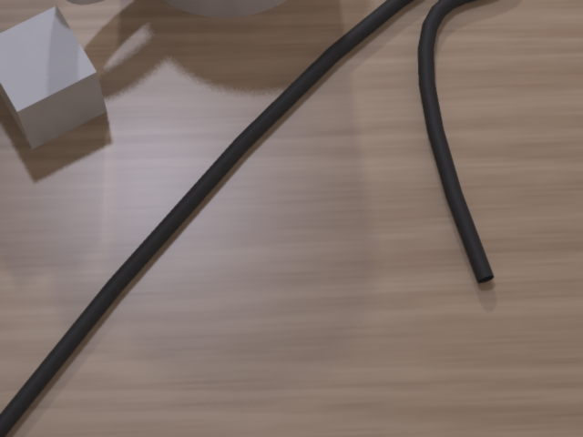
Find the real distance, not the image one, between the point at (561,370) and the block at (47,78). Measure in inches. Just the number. 7.7
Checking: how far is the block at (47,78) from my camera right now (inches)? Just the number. 18.5
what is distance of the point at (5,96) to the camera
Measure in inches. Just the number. 19.1
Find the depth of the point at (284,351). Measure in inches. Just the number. 18.3
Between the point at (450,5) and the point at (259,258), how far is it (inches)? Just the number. 4.6
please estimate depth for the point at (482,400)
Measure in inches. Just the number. 18.1
